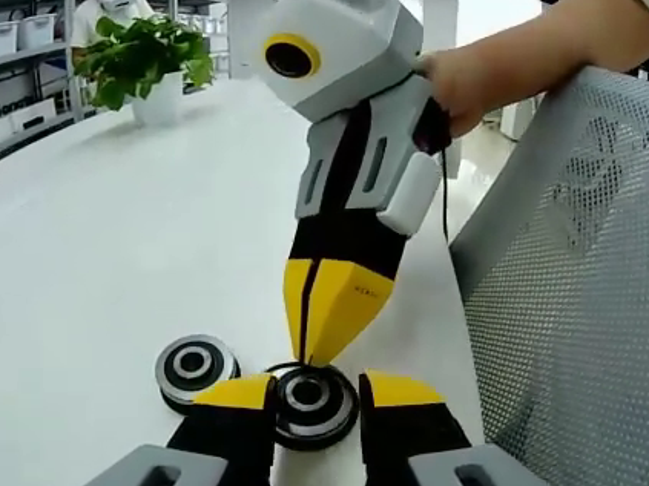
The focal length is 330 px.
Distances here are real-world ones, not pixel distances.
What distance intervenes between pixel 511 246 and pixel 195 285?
232mm

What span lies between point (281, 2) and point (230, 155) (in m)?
0.375

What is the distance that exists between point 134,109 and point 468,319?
2.726ft

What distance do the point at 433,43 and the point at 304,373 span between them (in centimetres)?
589.3

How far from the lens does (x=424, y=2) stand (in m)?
4.214

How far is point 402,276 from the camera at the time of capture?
0.772 ft

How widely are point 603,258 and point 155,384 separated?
0.849ft

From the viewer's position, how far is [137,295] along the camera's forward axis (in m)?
0.207

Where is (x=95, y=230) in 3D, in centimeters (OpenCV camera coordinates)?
(-23.8, -1.0, 27.8)

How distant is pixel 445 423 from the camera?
75mm

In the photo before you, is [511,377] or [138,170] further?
[138,170]

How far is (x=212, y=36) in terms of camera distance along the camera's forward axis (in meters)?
3.534

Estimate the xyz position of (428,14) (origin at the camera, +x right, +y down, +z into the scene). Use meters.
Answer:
(1.768, -3.874, 4.311)

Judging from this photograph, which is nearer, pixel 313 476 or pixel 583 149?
pixel 313 476

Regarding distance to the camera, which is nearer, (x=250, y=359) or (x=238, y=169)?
(x=250, y=359)

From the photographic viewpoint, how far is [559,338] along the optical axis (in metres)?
0.143

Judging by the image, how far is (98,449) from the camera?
108 mm

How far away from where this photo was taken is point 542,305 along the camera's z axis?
165 millimetres

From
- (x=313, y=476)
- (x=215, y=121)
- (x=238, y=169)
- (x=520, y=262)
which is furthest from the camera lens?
(x=215, y=121)

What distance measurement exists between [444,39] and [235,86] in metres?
4.838

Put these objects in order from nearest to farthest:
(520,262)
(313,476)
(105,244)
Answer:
(313,476) < (520,262) < (105,244)

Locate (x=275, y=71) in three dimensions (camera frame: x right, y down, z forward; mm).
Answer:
(-24, -82, 140)

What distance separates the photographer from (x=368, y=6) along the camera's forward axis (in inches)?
4.52
